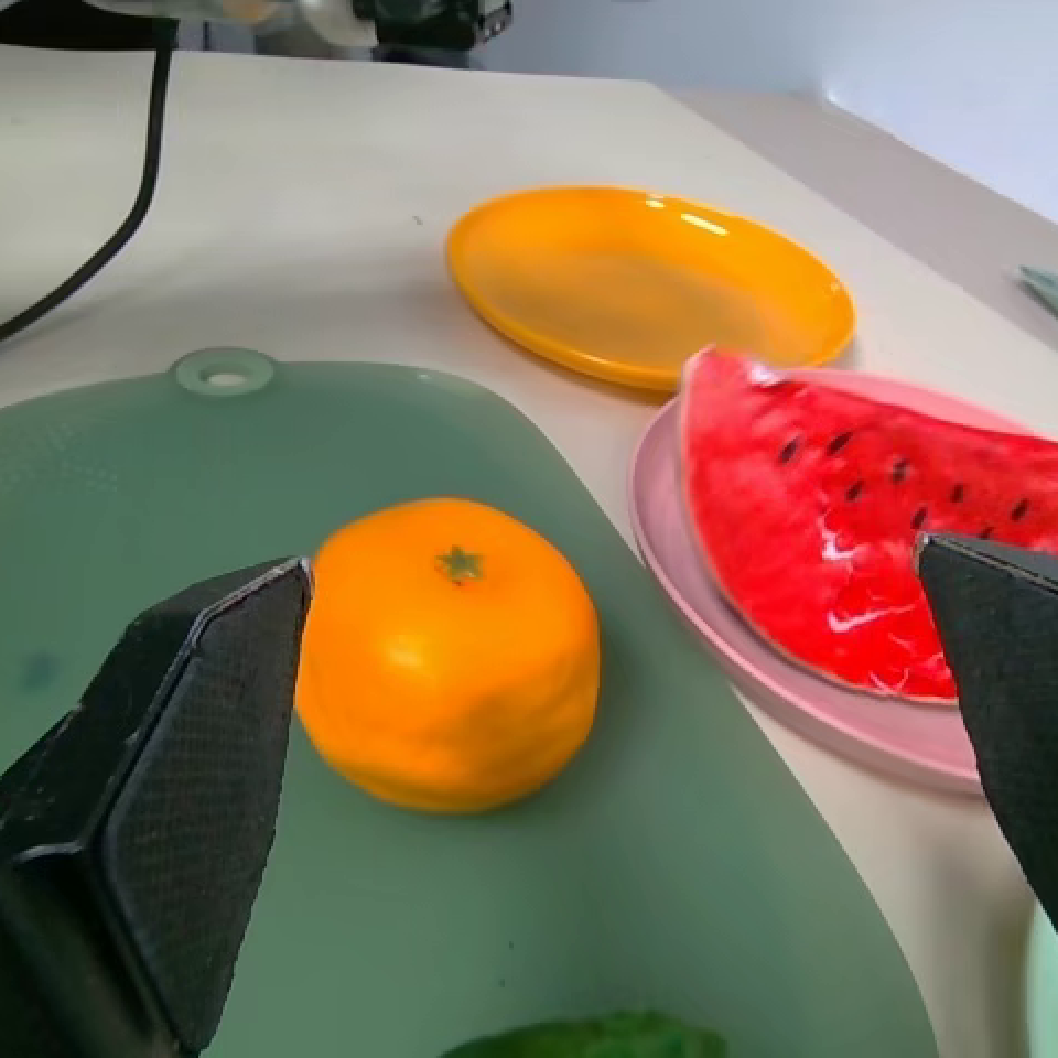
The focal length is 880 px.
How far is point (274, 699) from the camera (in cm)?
8.8
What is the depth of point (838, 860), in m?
0.212
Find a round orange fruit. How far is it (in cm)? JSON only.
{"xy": [452, 651], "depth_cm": 17.6}
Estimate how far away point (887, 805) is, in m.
0.227
